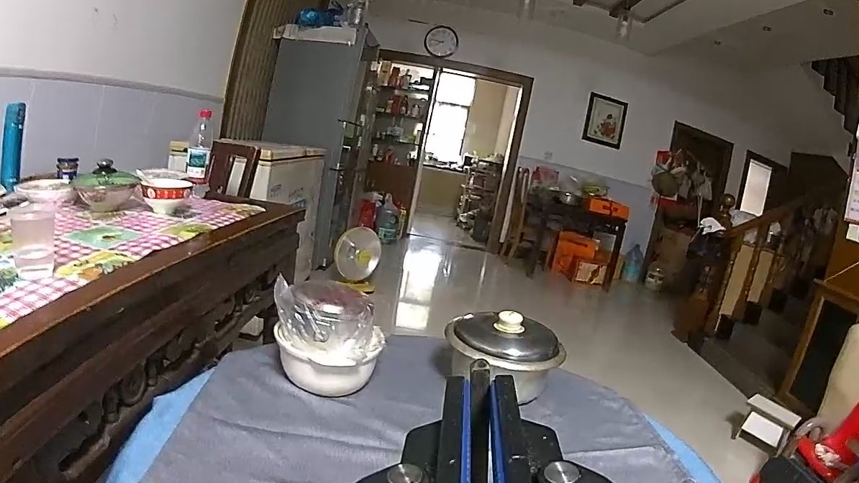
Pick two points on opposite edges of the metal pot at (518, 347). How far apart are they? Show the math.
Real size ≈ 19.9 cm
Edges: (446, 326), (549, 371)
Apparent size = √((549 - 446)² + (371 - 326)²) = 112 px
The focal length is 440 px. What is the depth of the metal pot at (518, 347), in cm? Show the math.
Depth = focal length · real size / apparent size = 440 · 19.9 / 112 = 78.2 cm
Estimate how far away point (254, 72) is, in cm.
250.8
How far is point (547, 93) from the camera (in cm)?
464.5
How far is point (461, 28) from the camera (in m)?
4.372
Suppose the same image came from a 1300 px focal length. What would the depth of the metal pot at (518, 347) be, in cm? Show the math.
Depth = focal length · real size / apparent size = 1300 · 19.9 / 112 = 231.0 cm
